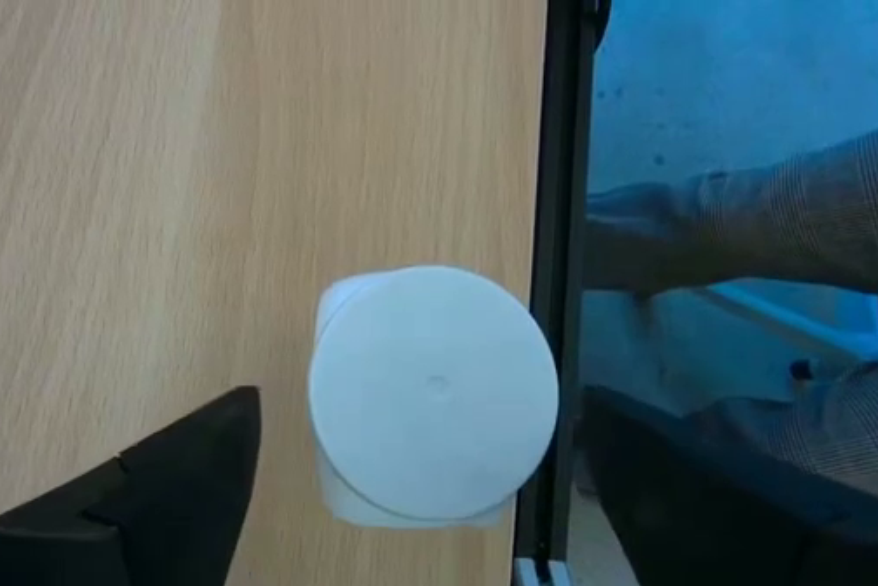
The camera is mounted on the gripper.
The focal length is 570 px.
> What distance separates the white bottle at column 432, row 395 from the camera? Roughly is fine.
8 cm from the camera.
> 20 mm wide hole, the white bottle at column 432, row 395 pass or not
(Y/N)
N
